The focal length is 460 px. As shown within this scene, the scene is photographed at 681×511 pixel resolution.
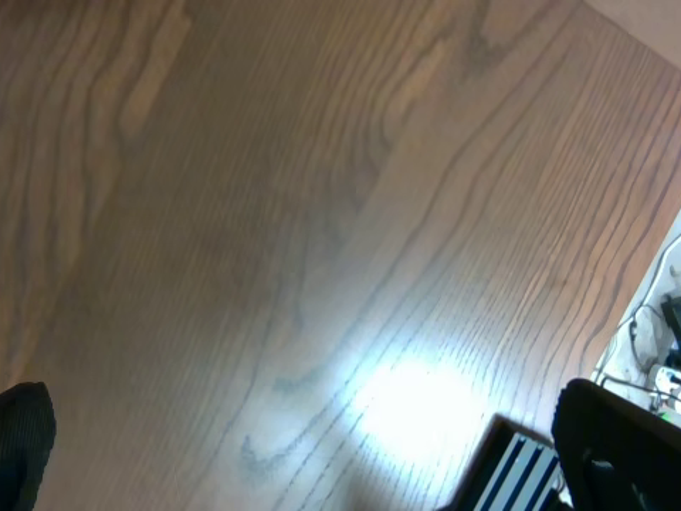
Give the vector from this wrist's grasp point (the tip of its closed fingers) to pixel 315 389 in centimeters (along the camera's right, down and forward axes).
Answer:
(-1.4, 7.8, 29.0)

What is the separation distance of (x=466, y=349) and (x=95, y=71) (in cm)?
37.0

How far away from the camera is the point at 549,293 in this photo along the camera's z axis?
42.3 centimetres

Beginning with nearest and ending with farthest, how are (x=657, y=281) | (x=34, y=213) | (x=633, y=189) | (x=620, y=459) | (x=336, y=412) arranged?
(x=620, y=459)
(x=34, y=213)
(x=336, y=412)
(x=633, y=189)
(x=657, y=281)

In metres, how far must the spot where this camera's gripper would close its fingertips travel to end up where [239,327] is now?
0.280

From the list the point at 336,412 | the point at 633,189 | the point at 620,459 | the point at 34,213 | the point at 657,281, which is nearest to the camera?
the point at 620,459

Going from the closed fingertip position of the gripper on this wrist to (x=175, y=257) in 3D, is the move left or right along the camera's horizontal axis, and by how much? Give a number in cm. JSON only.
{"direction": "left", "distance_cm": 12.0}

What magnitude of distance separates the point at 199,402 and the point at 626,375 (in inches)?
62.78

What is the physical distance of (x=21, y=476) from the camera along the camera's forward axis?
83 millimetres

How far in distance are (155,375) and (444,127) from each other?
30.6 centimetres

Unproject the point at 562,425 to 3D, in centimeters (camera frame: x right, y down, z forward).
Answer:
(4.2, 3.2, 9.1)

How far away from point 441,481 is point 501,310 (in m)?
0.165

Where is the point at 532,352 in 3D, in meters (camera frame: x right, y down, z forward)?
(0.172, 0.087, 0.427)

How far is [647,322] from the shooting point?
1546 millimetres

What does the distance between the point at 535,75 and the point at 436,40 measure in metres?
0.091

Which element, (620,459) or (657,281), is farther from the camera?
(657,281)

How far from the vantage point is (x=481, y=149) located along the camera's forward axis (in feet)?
1.280

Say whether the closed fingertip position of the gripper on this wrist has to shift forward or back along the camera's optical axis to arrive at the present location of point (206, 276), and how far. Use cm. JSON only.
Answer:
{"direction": "forward", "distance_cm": 25.9}

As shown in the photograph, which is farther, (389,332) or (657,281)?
(657,281)

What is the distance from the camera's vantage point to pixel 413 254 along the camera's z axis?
389 millimetres

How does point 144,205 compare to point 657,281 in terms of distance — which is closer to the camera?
point 144,205

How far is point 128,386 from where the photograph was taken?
35.1 centimetres

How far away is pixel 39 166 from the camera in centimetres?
31.7

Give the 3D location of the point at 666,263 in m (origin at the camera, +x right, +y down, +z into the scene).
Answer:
(1.037, 0.025, 1.541)

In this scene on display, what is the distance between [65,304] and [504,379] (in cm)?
37.3

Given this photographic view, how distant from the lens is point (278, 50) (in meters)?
0.345

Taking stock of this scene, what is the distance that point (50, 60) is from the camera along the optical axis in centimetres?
31.1
